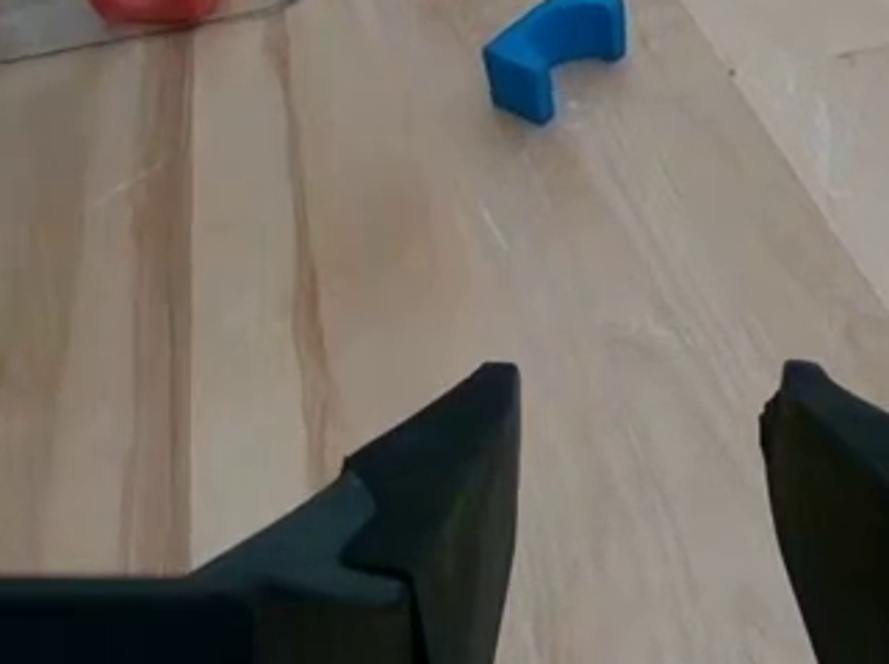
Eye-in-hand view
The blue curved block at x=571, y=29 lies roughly 304 mm from the fingertips.
